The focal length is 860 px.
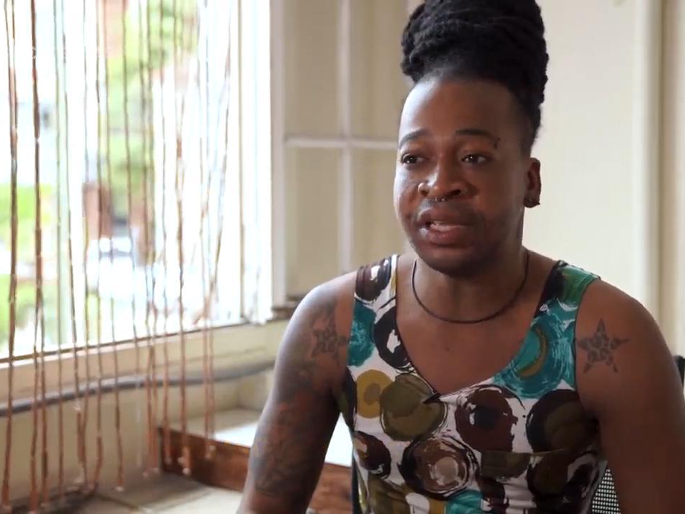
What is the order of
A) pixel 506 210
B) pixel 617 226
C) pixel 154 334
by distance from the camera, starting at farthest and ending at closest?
pixel 617 226
pixel 154 334
pixel 506 210

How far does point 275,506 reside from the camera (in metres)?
1.15

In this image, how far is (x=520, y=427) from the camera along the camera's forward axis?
102cm

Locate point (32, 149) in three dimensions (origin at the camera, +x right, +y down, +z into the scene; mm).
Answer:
(-760, -263, 2103)

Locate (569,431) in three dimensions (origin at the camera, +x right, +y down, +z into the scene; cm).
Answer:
(27, 20, 102)

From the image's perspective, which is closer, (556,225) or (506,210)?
(506,210)

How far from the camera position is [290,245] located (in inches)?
98.7

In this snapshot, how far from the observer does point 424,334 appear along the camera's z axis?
110 cm

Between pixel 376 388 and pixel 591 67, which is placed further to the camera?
pixel 591 67

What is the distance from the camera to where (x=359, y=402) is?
43.5 inches

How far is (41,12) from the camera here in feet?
6.72

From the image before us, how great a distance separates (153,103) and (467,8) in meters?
1.15

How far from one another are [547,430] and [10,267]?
1140 mm

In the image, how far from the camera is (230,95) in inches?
92.5

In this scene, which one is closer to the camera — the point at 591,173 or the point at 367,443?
the point at 367,443

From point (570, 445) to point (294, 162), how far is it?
160 centimetres

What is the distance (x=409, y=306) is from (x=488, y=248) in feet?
0.51

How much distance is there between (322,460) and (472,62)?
0.56m

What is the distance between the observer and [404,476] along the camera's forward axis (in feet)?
3.58

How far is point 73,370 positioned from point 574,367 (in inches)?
49.4

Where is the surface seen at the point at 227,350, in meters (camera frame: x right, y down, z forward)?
(-0.31, 0.25, 2.30)

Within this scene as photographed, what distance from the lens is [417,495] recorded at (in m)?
1.08

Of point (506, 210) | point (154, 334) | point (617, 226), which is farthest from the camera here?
point (617, 226)
